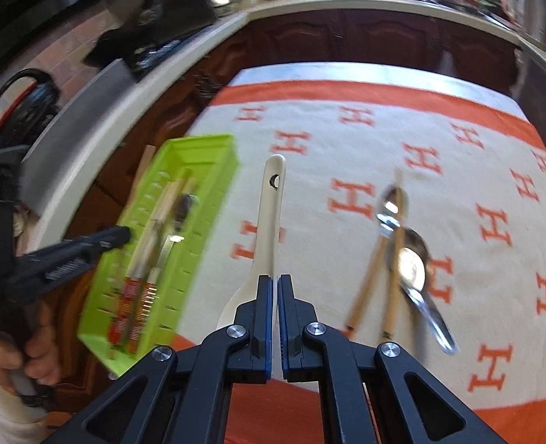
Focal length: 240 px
The distance from the camera to point column 254, row 361 is 6.8 centimetres.
Point column 269, row 48 is at a depth of 77.8 centimetres.
The distance from the camera to point column 109, row 88 is 34.8 centimetres.
The distance between the camera and point column 105, row 246 comes out to 17.5 centimetres.
The depth of point column 398, row 254 is 18.7 centimetres.
